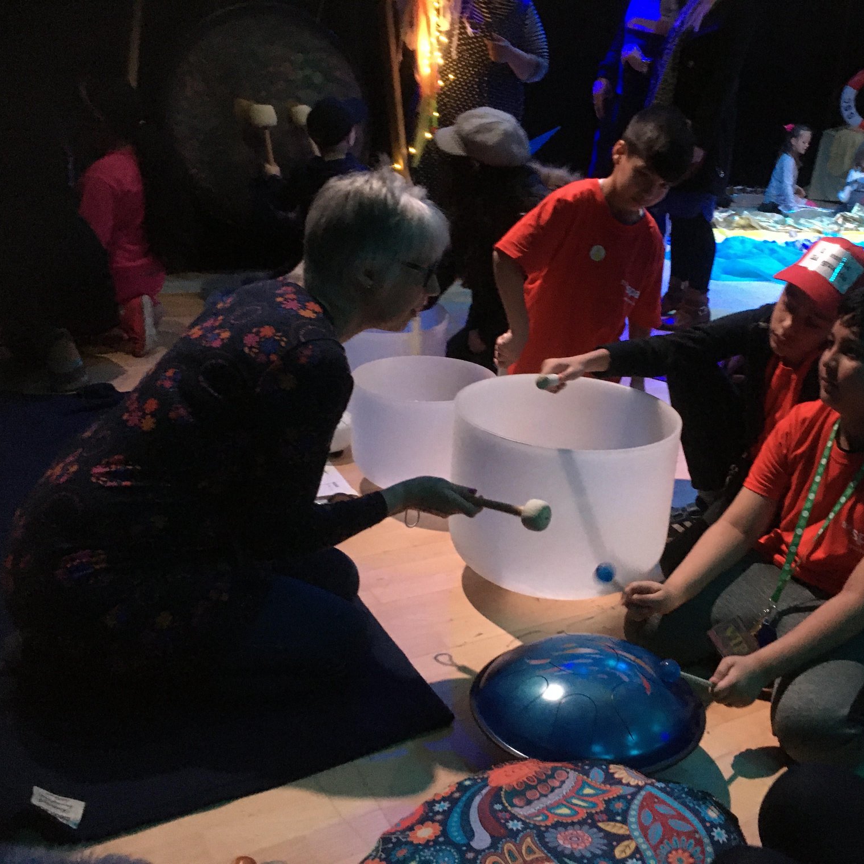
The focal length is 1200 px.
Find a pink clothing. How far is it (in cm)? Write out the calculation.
Location: (121, 223)
Edges: (105, 155), (139, 296)
Size in pixels = sqrt((139 - 105)**2 + (296 - 155)**2) = 145 px
Real size ~ 44.6 cm
Distance from the camera = focal length * real size / size in pixels = 1200 * 44.6 / 145 = 369.1 cm
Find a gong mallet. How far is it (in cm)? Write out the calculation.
Location: (526, 513)
Edges: (471, 499), (551, 519)
Size in pixels = sqrt((551 - 471)**2 + (519 - 499)**2) = 82 px
Real size ~ 14.5 cm
Distance from the camera = focal length * real size / size in pixels = 1200 * 14.5 / 82 = 212.2 cm
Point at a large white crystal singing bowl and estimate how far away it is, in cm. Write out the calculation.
Location: (571, 475)
Edges: (453, 440), (667, 521)
Size in pixels = sqrt((667 - 453)**2 + (521 - 440)**2) = 229 px
Real size ~ 43.5 cm
Distance from the camera = focal length * real size / size in pixels = 1200 * 43.5 / 229 = 227.9 cm
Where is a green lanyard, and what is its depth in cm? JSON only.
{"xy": [836, 507], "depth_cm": 211.6}
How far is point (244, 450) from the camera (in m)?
1.858
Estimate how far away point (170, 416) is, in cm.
182.5
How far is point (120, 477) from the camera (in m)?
1.845
